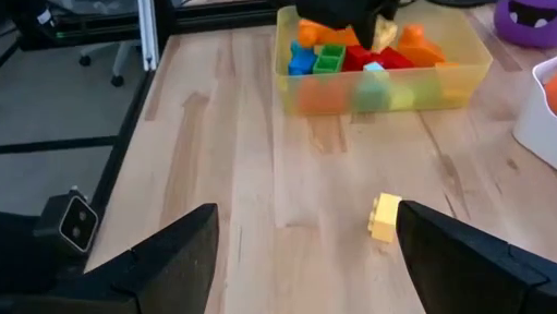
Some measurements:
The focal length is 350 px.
Give me the depth of pixel [257, 286].
[A] 51.5 cm
[B] 31.4 cm
[C] 19.2 cm
[D] 84.5 cm
[B]

Give me the depth of pixel [171, 56].
[A] 60.0 cm
[B] 27.0 cm
[C] 40.2 cm
[A]

Give me the depth of pixel [384, 116].
[A] 45.0 cm
[B] 23.8 cm
[A]

Give me the depth of pixel [161, 248].
[A] 4.7 cm
[B] 7.4 cm
[C] 11.8 cm
[B]

